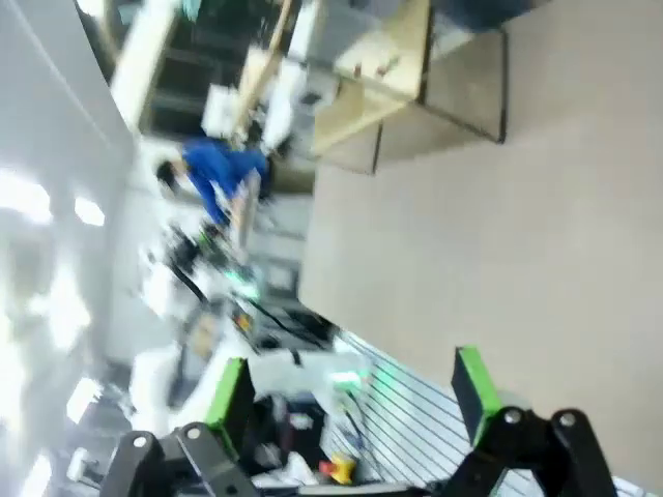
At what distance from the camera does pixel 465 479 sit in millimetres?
73

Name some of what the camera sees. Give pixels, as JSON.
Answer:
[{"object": "shelf", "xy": [383, 78]}]

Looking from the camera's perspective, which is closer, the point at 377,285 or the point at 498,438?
the point at 498,438

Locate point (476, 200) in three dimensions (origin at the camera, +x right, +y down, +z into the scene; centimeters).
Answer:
(21.7, -8.5, 53.0)

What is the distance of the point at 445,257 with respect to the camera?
0.58 m

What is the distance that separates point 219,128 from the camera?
13.734ft

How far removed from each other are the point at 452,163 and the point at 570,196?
24.8cm

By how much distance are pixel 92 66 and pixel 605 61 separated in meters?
3.74

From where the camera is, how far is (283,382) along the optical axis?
3.261ft

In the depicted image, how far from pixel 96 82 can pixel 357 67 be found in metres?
3.50

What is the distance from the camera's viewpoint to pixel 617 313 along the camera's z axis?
29.7 cm

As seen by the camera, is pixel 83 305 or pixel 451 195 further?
pixel 83 305

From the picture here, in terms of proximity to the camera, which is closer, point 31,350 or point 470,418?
point 470,418

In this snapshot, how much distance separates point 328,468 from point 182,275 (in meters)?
0.71

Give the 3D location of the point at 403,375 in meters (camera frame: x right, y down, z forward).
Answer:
(0.173, 0.288, 0.862)

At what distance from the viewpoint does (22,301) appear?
7.043 ft

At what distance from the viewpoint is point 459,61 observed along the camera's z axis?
0.60m

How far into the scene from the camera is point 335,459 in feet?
3.24
